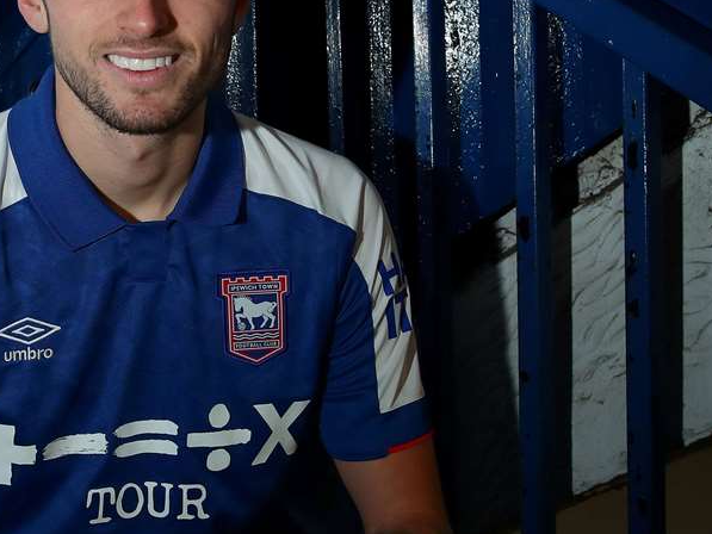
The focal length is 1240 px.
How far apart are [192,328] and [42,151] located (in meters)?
0.36

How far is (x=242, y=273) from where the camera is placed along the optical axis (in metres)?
1.90

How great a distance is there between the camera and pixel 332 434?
2.01 meters

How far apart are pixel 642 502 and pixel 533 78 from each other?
641 mm

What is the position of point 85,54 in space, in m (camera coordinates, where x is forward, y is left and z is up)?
(1.82, 0.40, 0.32)

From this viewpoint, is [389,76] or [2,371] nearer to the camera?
[2,371]

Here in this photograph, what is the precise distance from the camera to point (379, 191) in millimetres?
2266

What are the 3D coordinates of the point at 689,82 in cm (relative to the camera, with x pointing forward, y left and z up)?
(169, -42, 23)

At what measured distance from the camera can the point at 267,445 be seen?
193 cm

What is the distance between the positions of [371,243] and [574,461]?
0.69 meters

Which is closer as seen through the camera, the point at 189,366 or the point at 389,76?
the point at 189,366

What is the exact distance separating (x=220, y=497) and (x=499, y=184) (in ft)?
2.59

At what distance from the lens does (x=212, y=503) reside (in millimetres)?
1900

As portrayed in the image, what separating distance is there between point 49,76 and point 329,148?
0.61m

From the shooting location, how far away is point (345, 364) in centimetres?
199

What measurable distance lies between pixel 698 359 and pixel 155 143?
1.02m

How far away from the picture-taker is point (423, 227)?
2.26 m

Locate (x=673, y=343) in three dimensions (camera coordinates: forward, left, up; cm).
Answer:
(223, -52, -13)

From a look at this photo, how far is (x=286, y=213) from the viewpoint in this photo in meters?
1.94

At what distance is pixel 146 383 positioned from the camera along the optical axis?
183cm
